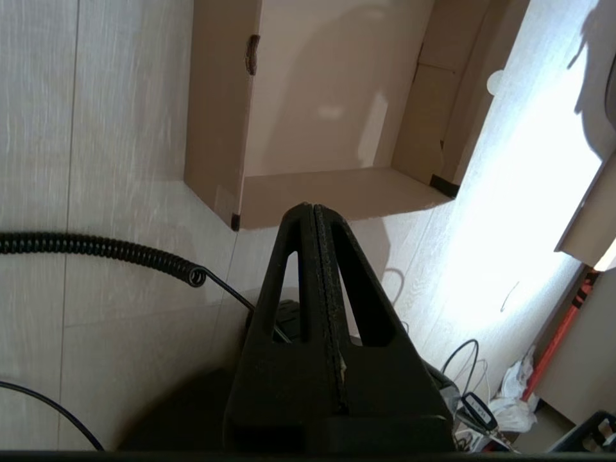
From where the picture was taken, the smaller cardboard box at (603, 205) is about 107 cm away.
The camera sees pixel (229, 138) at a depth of 35 cm.
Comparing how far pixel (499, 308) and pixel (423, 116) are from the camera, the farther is pixel (499, 308).
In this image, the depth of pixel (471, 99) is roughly 50 cm.
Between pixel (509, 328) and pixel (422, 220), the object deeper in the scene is pixel (509, 328).
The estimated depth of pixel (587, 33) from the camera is 76 cm.
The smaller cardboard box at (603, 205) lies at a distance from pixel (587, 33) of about 48 cm.
